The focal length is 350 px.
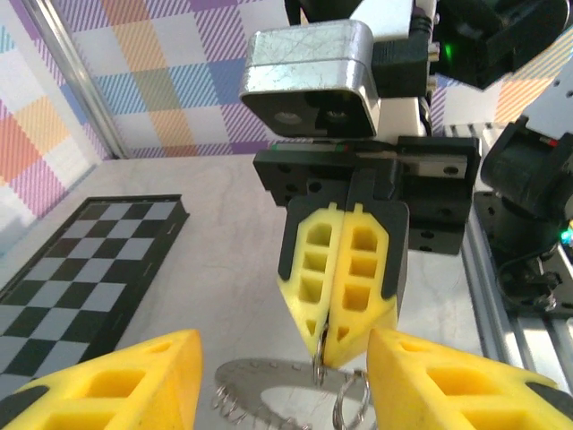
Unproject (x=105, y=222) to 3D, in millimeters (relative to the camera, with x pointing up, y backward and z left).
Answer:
(-10, -531, 268)

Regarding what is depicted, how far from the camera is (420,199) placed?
0.17 metres

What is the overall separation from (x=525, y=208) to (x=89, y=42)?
0.81 m

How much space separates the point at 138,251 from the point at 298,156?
0.37 m

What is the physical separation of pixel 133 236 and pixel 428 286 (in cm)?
39.2

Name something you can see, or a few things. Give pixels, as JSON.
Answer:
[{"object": "keyring", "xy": [269, 387]}]

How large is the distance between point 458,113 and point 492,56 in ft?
1.66

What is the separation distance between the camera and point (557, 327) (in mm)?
338

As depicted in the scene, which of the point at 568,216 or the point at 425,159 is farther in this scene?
the point at 568,216

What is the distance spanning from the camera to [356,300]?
0.14 metres

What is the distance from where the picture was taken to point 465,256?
0.43 meters

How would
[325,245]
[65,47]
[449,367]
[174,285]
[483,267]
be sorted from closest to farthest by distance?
[449,367]
[325,245]
[483,267]
[174,285]
[65,47]

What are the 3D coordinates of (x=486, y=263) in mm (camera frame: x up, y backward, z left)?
(-56, -408, -240)

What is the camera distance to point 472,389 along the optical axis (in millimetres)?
70

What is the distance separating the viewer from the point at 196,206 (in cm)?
59.7

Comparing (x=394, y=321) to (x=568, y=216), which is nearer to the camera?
(x=394, y=321)

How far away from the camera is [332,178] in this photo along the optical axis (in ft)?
0.54

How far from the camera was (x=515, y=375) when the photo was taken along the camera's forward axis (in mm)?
66
